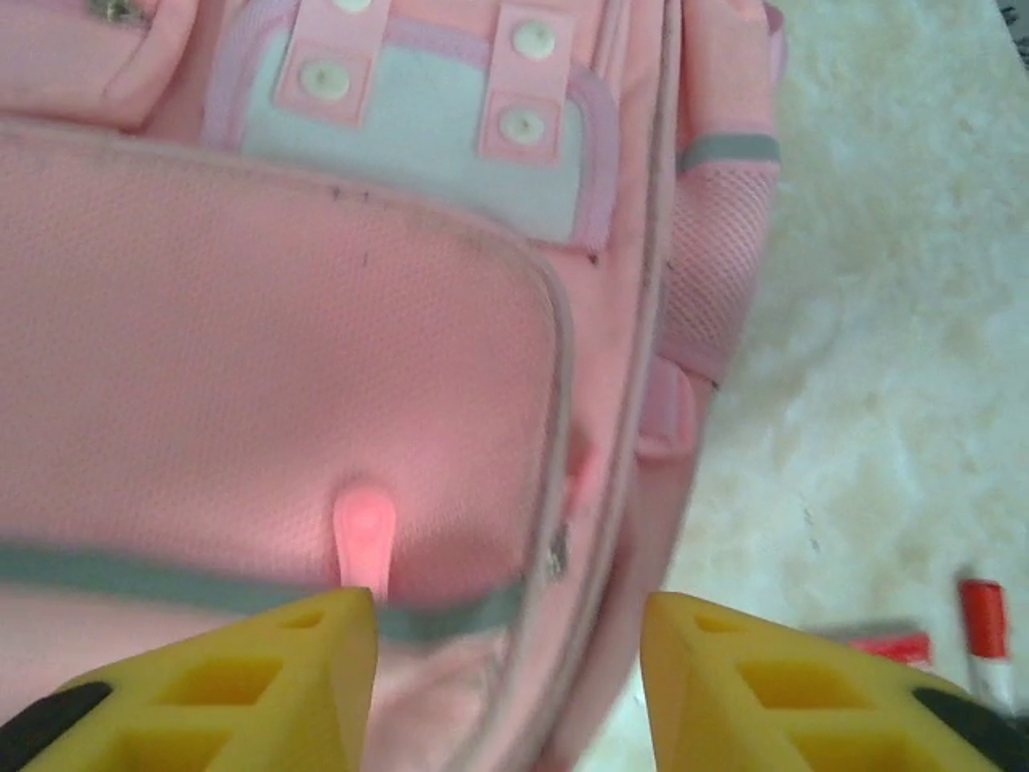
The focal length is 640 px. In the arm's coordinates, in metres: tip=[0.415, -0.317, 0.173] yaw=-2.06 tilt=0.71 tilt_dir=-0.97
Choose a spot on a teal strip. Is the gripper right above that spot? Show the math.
Teal strip: pixel (716, 145)
Going straight down, the gripper lands at: (353, 543)
Offset right in the picture: about 0.116 m
Offset up in the picture: about 0.148 m
Picture right, in the arm's axes = (cos(yaw), sin(yaw)) = (cos(-2.06), sin(-2.06)) = (-0.470, -0.883)
Picture up, in the arm's axes = (-sin(yaw), cos(yaw)) = (0.883, -0.470)
Move = offset right * picture right + offset up * picture up = 0.116 * (-0.470, -0.883) + 0.148 * (0.883, -0.470) = (0.076, -0.172) m
Goal = tip + move = (0.415, -0.317) + (0.076, -0.172) = (0.491, -0.489) m
Length of the move = sqrt(0.076^2 + (-0.172)^2) = 0.188 m
Lined up (within 0.02 m)? 0.188 >= 0.02, so no
